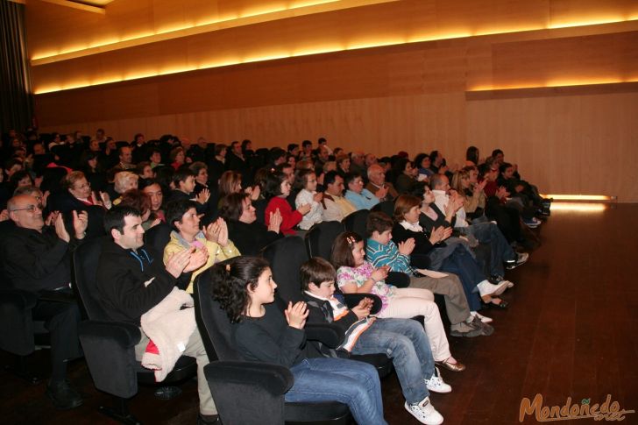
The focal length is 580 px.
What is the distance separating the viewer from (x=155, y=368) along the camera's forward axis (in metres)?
2.87

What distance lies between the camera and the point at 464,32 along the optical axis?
452 inches

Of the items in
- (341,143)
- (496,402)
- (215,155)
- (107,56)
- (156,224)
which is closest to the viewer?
(496,402)

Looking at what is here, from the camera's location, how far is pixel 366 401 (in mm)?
2607

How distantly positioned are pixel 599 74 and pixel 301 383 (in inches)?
404

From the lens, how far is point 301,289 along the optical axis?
132 inches

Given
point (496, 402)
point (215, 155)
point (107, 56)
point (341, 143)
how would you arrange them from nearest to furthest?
point (496, 402), point (215, 155), point (341, 143), point (107, 56)

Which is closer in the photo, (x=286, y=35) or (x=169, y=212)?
(x=169, y=212)

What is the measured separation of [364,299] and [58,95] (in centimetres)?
1605

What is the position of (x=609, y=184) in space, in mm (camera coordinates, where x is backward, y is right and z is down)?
(-10883, 5472, -528)

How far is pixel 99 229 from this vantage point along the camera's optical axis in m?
4.44

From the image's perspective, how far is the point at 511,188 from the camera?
8.85 meters

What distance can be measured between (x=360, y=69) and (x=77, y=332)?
9992 millimetres

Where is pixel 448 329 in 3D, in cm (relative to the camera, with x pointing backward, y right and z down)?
(-455, 102, 92)

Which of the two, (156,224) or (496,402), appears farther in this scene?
(156,224)

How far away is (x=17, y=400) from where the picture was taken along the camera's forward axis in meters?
3.54

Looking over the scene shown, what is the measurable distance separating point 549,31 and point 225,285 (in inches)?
399

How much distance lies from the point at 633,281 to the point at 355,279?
3323 millimetres

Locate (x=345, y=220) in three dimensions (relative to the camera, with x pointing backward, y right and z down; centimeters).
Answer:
(-457, 21, 6)

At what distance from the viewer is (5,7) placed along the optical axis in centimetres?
1625

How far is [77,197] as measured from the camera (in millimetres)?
4746

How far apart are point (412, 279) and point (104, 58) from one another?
14150 millimetres
